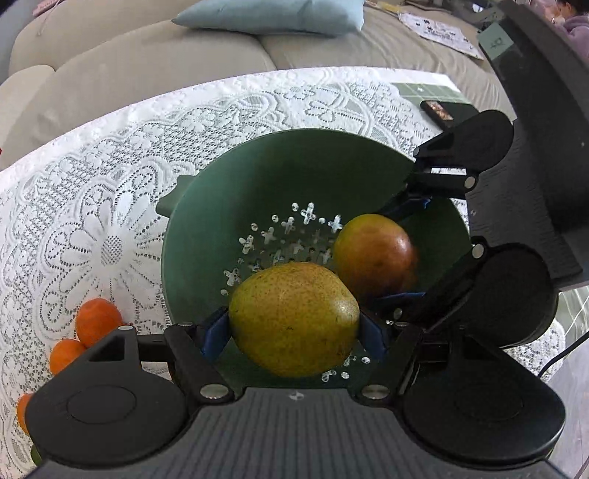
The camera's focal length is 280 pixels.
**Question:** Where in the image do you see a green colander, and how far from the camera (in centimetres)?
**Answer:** x=228, y=192, 19.0 cm

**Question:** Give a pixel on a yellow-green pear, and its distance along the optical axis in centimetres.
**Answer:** x=295, y=319, 11.3 cm

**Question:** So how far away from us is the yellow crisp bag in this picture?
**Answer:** This photo doesn't show any yellow crisp bag.

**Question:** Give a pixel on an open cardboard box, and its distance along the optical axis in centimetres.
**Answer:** I'd need a view that shows the open cardboard box, and this one doesn't.

